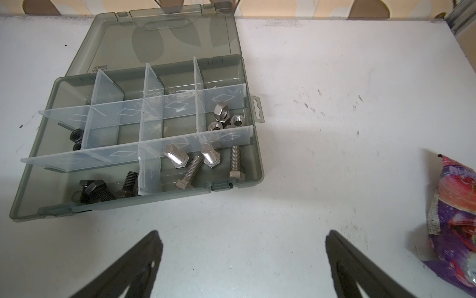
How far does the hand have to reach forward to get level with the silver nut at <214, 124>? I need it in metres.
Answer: 0.194 metres
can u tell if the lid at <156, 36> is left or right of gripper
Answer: left
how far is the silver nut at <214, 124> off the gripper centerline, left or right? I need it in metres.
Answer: 0.045 metres left
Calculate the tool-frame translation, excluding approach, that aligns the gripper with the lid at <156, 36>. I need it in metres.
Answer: 0.192 metres left, 0.128 metres up
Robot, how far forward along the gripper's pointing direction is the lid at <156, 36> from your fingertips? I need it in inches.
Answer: 14.5 inches
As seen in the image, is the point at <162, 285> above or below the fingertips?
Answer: below
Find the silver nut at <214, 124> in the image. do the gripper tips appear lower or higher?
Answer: lower
